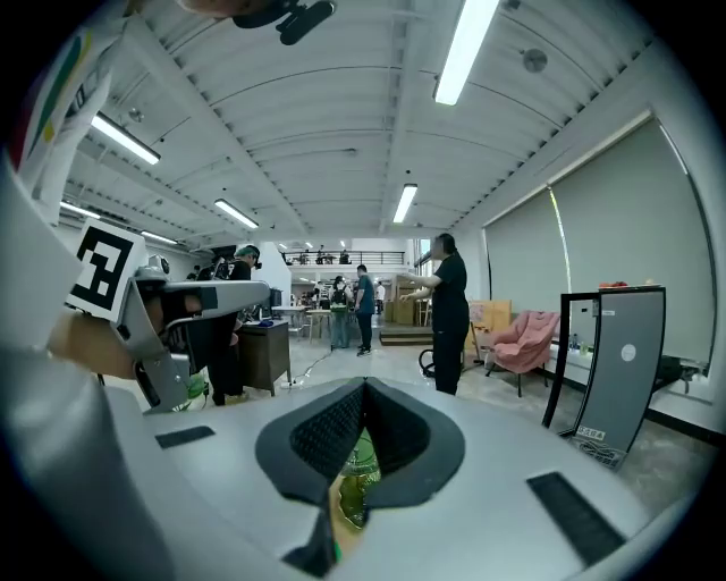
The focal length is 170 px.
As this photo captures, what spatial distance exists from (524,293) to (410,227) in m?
2.966

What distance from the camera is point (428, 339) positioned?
12.503ft

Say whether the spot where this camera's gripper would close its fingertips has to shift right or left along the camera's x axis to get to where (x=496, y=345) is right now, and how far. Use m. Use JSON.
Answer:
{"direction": "right", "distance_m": 1.647}

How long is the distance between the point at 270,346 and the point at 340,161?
2.458 meters

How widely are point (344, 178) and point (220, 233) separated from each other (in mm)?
4133

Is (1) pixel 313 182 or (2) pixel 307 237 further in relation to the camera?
(2) pixel 307 237

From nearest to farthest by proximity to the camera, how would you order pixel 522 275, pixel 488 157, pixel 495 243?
pixel 488 157 < pixel 522 275 < pixel 495 243

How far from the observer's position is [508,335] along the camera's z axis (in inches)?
71.97

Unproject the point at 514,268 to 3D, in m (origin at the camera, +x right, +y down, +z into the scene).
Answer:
(2.592, -0.425, 2.432)

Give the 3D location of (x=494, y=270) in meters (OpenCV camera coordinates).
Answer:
(2.591, -0.447, 2.988)

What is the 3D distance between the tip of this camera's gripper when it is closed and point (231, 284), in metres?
0.139

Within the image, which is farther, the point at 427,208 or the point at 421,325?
the point at 421,325

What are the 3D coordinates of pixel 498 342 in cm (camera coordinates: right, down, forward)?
(169.5, 63.0, 183.0)

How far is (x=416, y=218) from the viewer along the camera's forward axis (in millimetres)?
3758

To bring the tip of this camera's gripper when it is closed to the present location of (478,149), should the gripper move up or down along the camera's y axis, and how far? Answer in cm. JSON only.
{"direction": "up", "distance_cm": 188.5}

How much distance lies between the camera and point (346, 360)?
2.746 metres

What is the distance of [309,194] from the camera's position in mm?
2790

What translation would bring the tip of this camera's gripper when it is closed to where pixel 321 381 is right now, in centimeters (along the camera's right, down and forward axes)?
(-53.3, 104.3, 183.6)

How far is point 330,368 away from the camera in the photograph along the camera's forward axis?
7.829 feet

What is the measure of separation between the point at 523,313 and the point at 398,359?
2.063 meters

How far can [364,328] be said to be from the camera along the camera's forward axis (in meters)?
3.122

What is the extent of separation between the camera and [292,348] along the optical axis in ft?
10.433

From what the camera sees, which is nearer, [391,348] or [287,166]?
[287,166]

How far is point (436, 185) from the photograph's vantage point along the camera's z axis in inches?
97.78

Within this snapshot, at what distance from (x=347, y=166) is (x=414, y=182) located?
3.599 feet

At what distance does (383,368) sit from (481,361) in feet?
5.264

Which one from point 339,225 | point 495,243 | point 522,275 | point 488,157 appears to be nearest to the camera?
point 488,157
